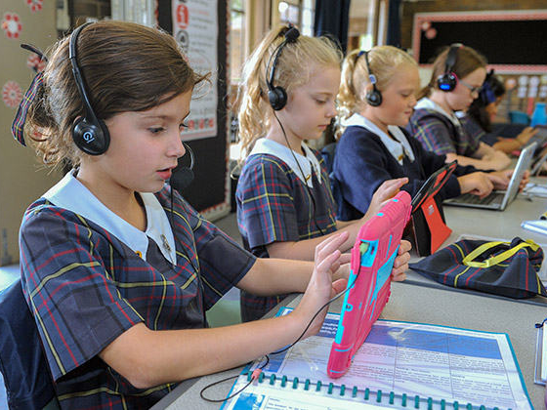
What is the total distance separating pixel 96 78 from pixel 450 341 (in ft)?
2.18

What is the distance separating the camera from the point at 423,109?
2.61 metres

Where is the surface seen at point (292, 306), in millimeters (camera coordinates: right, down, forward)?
(34, 183, 972)

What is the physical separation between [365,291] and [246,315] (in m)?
0.70

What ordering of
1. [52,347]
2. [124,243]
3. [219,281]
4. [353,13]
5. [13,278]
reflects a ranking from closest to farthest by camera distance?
[52,347] < [124,243] < [219,281] < [13,278] < [353,13]

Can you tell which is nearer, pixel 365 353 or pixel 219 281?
pixel 365 353

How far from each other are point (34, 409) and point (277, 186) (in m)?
0.70

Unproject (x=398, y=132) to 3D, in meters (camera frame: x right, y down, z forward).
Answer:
(0.47, -0.27, 2.02)

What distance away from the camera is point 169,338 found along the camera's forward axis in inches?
28.5

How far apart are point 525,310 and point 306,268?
1.36ft

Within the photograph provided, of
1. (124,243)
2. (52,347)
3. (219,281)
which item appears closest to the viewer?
(52,347)

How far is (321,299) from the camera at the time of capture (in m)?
0.77

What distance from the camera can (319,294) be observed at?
0.77m

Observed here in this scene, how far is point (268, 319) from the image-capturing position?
2.56 feet

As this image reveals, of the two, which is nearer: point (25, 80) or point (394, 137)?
point (394, 137)

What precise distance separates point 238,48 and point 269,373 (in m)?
4.81

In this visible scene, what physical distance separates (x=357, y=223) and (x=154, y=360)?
2.82 ft

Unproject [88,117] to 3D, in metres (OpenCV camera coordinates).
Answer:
(-0.26, -0.12, 0.77)

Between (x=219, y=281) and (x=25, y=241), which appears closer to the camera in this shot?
(x=25, y=241)

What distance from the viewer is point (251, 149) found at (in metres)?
1.49

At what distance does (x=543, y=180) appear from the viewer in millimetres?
2611

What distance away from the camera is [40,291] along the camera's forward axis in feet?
2.30

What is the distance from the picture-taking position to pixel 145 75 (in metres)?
0.80
